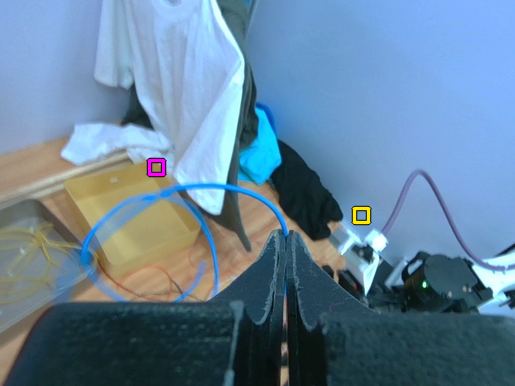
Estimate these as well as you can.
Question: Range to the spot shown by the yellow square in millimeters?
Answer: ~920 mm

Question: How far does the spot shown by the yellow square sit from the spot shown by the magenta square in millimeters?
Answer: ~531 mm

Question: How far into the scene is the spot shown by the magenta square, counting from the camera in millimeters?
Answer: ~782 mm

